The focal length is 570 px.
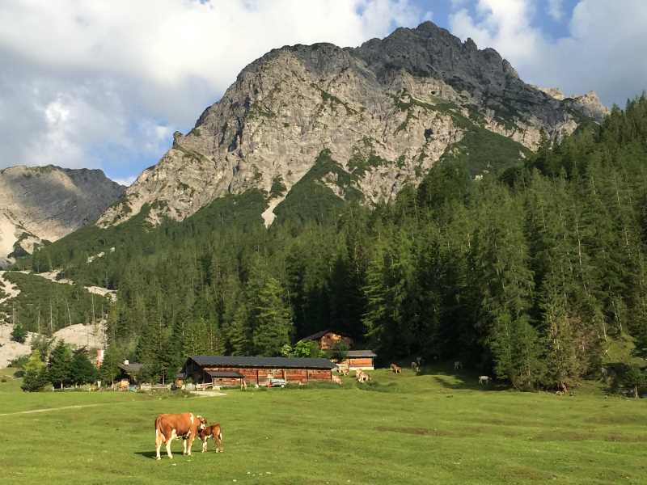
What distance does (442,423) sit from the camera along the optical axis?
45.1 meters

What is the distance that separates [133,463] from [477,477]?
16411 millimetres

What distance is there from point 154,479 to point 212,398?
4571cm

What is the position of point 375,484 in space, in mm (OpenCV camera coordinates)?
(2218, 10299, 24188)

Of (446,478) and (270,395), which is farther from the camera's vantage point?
(270,395)

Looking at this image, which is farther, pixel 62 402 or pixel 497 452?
pixel 62 402

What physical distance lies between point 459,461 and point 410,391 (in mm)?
45942

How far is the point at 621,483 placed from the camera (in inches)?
1020

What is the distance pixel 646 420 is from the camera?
47000 mm

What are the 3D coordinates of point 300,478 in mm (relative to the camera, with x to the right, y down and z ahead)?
(-986, 10083, 24328)

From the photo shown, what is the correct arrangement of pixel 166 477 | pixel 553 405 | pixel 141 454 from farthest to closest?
pixel 553 405, pixel 141 454, pixel 166 477

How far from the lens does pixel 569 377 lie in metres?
72.2

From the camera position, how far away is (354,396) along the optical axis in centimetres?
6562

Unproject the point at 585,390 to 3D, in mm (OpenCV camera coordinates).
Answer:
(32540, 18357, 70750)

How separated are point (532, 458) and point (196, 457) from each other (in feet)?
59.3

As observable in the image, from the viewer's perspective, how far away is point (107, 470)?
25.5m

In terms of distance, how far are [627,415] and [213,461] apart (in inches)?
1494

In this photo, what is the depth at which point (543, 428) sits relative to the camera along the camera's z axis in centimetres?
4434

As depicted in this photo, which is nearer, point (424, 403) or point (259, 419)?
point (259, 419)

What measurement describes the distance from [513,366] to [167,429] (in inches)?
2111

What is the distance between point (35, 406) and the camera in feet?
188

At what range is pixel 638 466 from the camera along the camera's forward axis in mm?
29703

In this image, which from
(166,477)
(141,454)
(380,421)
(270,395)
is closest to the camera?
(166,477)
